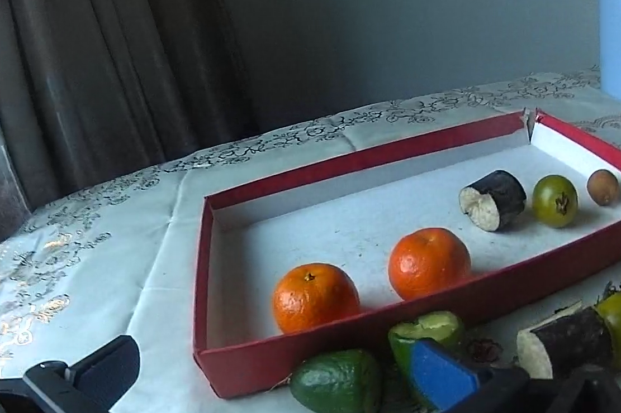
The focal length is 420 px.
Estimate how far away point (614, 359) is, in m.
0.127
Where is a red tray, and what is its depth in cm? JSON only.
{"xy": [344, 210], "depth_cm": 32.3}
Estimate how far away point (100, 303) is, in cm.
30.1
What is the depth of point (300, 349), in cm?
17.8
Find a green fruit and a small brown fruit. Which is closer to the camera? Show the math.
Green fruit: at (341, 384), depth ≈ 15.7 cm
Small brown fruit: at (602, 185), depth ≈ 22.7 cm
Compare the depths: 15.7 < 22.7
Closer: green fruit
